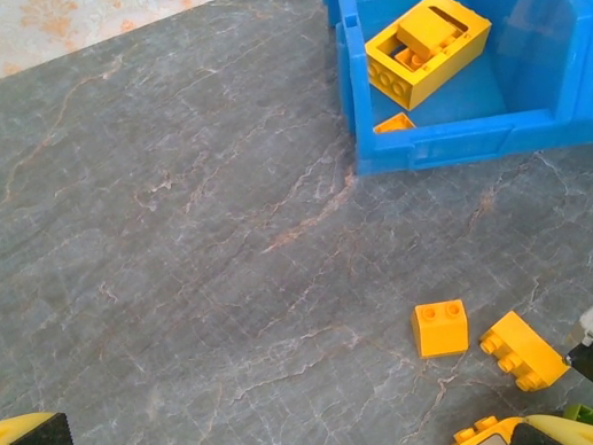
**Does dragging the orange lego located at [525, 356] rightward take it away from the middle of the image?**
Yes.

**From the camera's view, to which side is the orange lego located at [525, 356] displaced from the gripper, right or left?**
Right.

**If this photo were printed mirror-reversed across a two-page spread, which page would the blue bin located at [523, 98] be on, right or left?**
Left.

